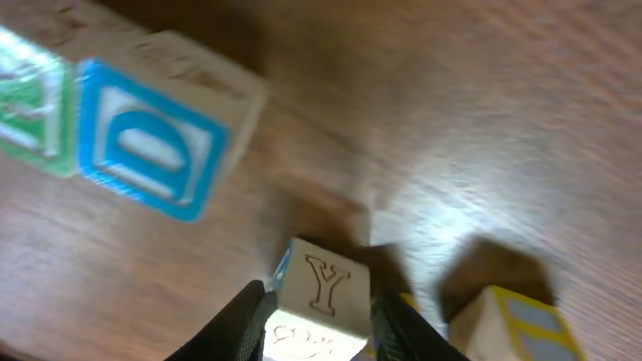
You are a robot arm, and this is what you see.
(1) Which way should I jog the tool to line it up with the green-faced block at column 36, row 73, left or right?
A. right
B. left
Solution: B. left
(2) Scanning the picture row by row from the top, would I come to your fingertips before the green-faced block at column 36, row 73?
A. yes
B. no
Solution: B. no
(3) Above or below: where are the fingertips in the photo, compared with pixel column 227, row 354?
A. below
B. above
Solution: B. above
